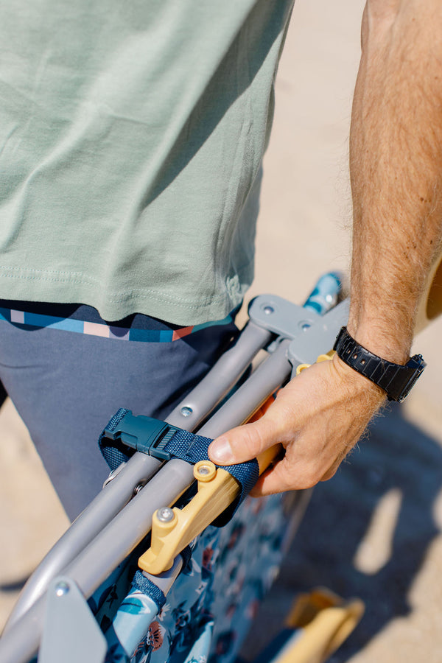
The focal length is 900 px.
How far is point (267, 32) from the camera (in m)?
0.731
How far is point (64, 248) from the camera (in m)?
0.765
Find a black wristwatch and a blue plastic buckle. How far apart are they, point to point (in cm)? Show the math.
Black wristwatch: at (379, 367), depth ~ 77.1 cm
Blue plastic buckle: at (143, 435), depth ~ 74.3 cm
Difference across the image ~ 20.7 cm
Depth difference = 77.1 - 74.3 = 2.8 cm
Distance = sqrt(difference across the image**2 + depth difference**2) = sqrt(20.7**2 + 2.8**2) = 20.9 cm
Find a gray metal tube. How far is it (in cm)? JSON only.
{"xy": [141, 466], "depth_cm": 73.9}
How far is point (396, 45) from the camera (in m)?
0.715
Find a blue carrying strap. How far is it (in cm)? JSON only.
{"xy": [167, 448], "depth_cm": 73.8}
